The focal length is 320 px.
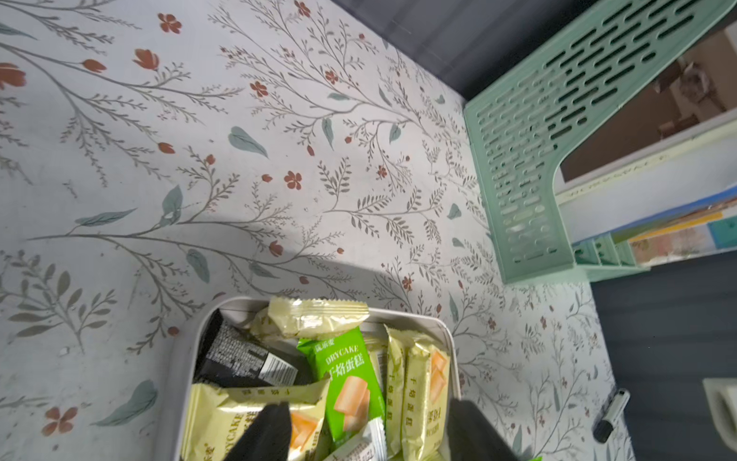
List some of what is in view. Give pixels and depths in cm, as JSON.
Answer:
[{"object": "mint-green file holder", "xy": [520, 151], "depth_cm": 42.0}, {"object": "pale yellow packet", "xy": [227, 421], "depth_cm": 15.8}]

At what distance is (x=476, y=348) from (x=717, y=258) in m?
0.491

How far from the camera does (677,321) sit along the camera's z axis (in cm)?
54.6

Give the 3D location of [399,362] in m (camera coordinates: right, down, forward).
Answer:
(0.022, 0.087, 0.223)

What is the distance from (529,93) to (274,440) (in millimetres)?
461

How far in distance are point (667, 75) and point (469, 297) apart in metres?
0.278

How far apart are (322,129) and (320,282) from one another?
0.141 metres

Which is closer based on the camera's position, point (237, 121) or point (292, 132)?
point (237, 121)

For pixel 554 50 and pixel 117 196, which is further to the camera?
pixel 554 50

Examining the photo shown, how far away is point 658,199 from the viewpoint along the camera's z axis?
336 millimetres

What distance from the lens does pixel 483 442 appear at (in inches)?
2.91

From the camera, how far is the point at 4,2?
0.185 m

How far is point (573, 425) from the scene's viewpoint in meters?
0.422

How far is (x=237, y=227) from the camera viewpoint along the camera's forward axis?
229mm

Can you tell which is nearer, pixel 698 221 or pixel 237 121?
pixel 237 121

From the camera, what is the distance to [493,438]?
0.075 m

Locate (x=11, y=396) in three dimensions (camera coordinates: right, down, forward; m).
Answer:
(-0.164, 0.071, 0.141)

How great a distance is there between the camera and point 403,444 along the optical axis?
0.202m
